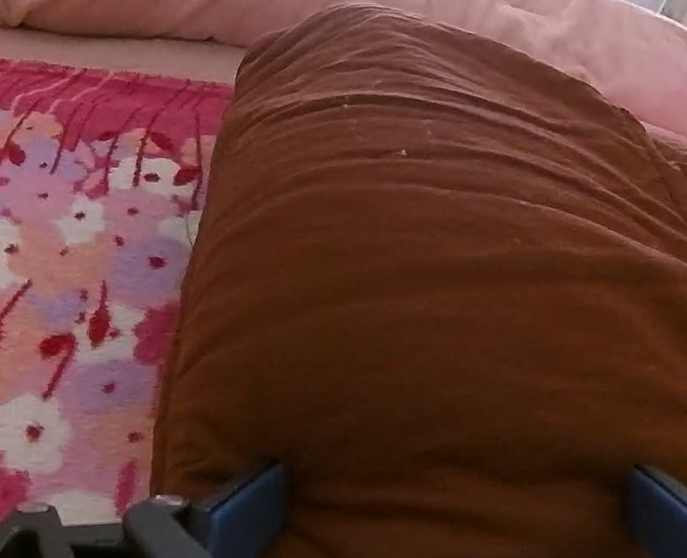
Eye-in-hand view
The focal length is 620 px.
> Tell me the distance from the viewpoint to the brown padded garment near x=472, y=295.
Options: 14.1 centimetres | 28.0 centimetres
14.1 centimetres
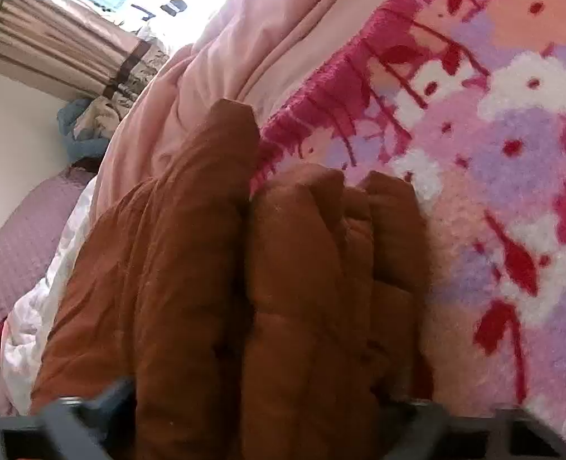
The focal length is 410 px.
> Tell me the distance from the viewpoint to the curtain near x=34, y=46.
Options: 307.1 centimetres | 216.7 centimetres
216.7 centimetres
